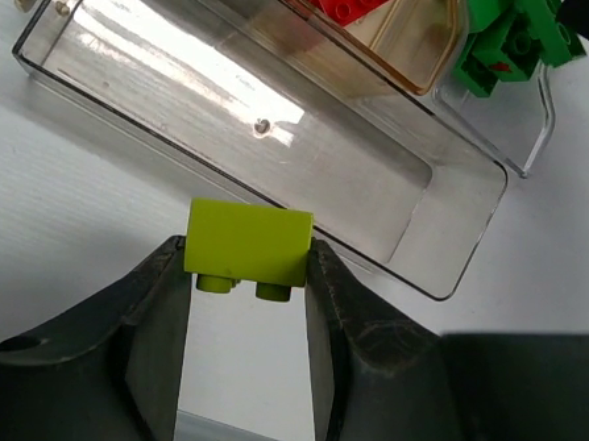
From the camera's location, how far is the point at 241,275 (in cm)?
13.1

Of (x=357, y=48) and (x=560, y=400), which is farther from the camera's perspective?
(x=357, y=48)

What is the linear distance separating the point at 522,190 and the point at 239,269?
0.28m

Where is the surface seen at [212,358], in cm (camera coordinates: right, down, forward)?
(-4.5, 7.6, 28.6)

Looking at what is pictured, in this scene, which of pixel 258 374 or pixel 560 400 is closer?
pixel 560 400

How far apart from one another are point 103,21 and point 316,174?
137 mm

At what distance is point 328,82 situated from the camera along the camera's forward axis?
11.02 inches

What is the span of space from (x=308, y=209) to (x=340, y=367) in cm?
22.0

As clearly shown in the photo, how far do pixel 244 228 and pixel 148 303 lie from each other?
0.04 meters

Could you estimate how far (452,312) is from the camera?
0.35 metres

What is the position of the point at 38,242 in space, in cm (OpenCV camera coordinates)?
(-12.3, 1.1, 24.2)

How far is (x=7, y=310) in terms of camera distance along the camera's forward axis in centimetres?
24.0

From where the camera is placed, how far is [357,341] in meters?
0.08

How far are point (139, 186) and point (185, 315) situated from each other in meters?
0.14

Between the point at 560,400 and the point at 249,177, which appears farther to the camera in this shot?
the point at 249,177

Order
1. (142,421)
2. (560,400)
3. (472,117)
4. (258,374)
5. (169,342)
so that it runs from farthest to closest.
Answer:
1. (472,117)
2. (258,374)
3. (169,342)
4. (142,421)
5. (560,400)

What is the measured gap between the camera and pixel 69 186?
0.24 meters

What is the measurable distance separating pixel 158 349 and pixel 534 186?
326 mm

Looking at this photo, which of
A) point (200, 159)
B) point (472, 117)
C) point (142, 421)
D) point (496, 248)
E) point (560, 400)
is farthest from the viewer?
point (496, 248)

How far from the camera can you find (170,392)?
0.12m

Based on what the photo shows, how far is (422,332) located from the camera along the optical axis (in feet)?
0.28

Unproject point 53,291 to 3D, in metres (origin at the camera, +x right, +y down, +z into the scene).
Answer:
(-0.118, 0.035, 0.248)

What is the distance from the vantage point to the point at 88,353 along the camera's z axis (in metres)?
0.07
